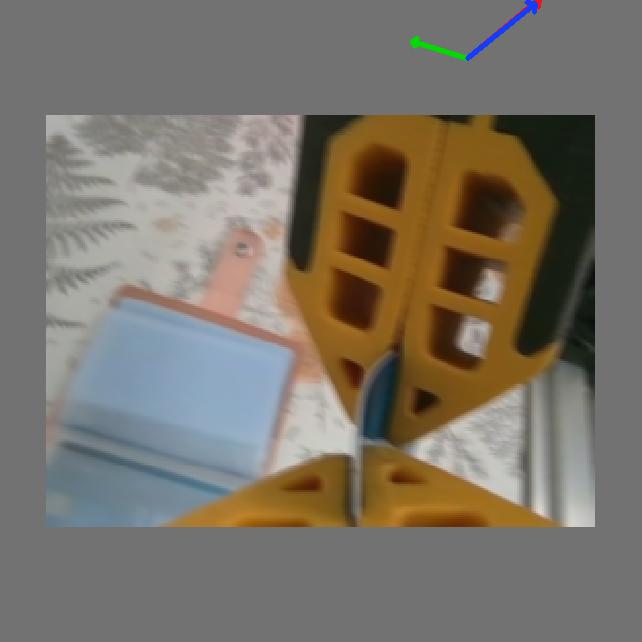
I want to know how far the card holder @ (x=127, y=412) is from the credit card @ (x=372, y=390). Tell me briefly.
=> Roughly 198 millimeters in a straight line.
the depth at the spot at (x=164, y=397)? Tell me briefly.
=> It's about 284 millimeters away.
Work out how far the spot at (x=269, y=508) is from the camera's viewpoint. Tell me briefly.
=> Roughly 75 millimeters.
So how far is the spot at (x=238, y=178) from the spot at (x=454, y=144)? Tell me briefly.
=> Just about 322 millimeters.
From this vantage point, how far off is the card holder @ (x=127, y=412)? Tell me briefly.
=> I'd estimate 275 millimeters.
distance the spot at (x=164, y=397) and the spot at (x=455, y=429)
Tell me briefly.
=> About 160 millimeters.
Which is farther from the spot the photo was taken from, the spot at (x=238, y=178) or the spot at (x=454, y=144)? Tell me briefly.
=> The spot at (x=238, y=178) is deeper.
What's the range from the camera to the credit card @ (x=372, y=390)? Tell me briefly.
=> 105 millimeters, roughly.
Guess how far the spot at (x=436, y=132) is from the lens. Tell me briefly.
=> It's roughly 89 millimeters from the lens.
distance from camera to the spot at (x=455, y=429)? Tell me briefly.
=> It's about 333 millimeters away.
